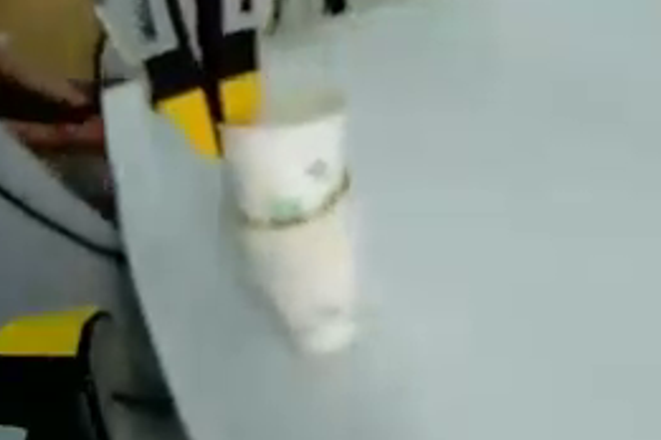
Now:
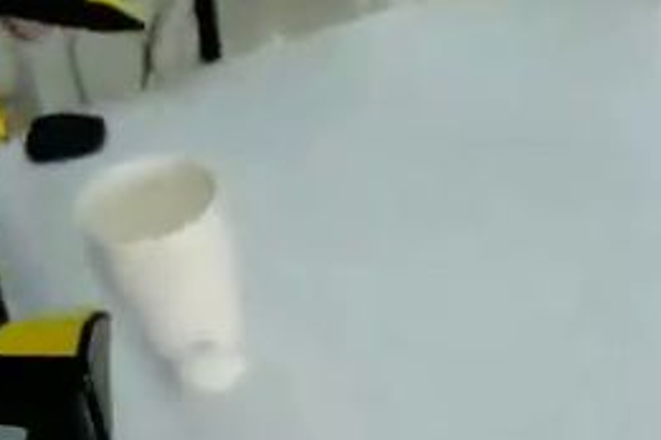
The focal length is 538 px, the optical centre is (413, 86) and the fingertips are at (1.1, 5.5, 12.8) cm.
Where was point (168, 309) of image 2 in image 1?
[292, 269]
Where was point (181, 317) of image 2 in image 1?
[303, 277]
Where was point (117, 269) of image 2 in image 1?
[245, 224]
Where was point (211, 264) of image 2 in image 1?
[334, 224]
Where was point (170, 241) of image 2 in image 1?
[299, 199]
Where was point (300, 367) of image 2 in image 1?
[404, 338]
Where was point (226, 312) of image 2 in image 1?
[343, 274]
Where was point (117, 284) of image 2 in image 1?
[244, 240]
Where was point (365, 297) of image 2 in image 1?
[471, 272]
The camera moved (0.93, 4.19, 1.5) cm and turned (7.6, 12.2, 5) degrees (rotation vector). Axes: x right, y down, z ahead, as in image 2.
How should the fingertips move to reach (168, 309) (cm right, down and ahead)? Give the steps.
Match in image 1: (292, 269)
Lens distortion: too large to triangulate
Estimated depth ≈ 20.8 cm
Right of the camera ≈ -11.0 cm
Down from the camera ≈ 10.0 cm
From the fingertips = (right, down, depth) - fingertips = (-11.0, 10.0, 20.8) - (1.1, 5.5, 12.8) = (-12.1, 4.5, 8.0) cm
Is that point where the fingertips would close? no
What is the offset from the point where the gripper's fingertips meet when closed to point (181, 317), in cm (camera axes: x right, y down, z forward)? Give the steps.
Match in image 1: (303, 277)
Lens distortion: too large to triangulate
Estimated depth ≈ 21.1 cm
Right of the camera ≈ -10.5 cm
Down from the camera ≈ 10.5 cm
From the fingertips = (right, down, depth) - fingertips = (-10.5, 10.5, 21.1) - (1.1, 5.5, 12.8) = (-11.6, 5.0, 8.3) cm
Is that point where the fingertips would close? no
